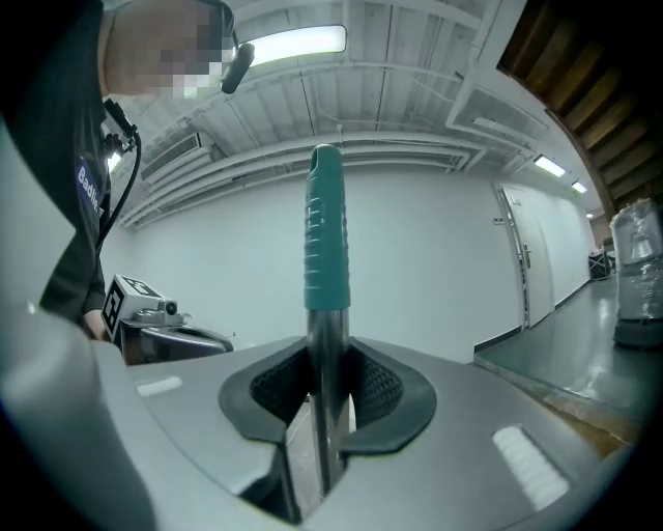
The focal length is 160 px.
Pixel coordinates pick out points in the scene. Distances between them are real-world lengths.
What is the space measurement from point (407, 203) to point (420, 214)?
17.2 cm

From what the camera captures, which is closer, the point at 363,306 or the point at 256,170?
the point at 363,306

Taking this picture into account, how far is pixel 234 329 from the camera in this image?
142.0cm

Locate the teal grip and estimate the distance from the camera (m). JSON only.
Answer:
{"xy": [326, 236], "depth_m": 0.084}

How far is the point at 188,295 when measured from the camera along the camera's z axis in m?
1.538

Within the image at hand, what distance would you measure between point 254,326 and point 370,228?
5.035 ft

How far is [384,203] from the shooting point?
1.555m

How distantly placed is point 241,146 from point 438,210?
2.352 m

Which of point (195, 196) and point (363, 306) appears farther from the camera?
point (195, 196)

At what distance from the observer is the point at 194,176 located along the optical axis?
1.309m

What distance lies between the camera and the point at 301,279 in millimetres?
1480

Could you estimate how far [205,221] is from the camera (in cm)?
171.6

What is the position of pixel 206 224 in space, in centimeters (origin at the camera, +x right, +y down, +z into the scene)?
(-163.2, -40.2, 170.4)

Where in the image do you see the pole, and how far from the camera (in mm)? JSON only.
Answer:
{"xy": [328, 354], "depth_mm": 76}

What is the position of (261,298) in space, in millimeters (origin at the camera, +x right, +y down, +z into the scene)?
(-708, 432, 1471)

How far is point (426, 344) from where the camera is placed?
124.6cm

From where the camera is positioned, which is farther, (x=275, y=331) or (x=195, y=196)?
(x=195, y=196)

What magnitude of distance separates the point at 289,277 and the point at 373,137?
153.3cm

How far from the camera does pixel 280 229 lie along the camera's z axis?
62.91 inches
